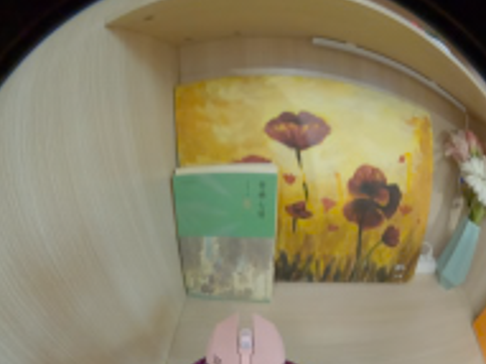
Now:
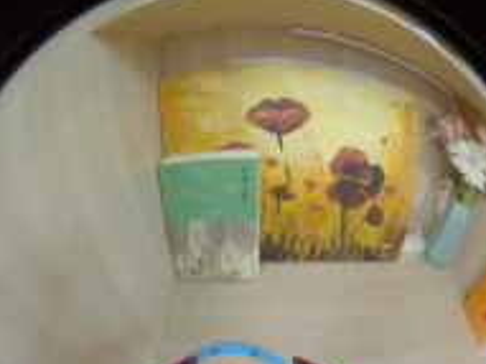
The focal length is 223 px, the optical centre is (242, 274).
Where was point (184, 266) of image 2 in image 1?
[194, 282]
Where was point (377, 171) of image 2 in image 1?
[395, 191]
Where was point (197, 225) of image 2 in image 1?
[210, 240]
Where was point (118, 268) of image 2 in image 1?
[126, 282]
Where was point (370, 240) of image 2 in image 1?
[385, 261]
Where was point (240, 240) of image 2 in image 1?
[254, 258]
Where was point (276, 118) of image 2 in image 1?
[295, 132]
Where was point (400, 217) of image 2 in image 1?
[415, 237]
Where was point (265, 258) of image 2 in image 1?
[279, 277]
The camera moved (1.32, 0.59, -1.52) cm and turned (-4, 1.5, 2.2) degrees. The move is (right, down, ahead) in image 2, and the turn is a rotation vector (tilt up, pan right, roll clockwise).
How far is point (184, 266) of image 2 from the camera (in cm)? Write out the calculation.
In image 1: (194, 282)
Lens distortion: small
With the camera's turn undone = (194, 282) rotated by (4, -1.5, -2.2) degrees = (188, 268)
Shift in x = 188 - 184 = 4 px, too small to triangulate
Estimated depth: about 43.5 cm
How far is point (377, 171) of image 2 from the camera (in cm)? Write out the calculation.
In image 1: (395, 191)
Lens distortion: too large to triangulate
Estimated depth: about 32.7 cm
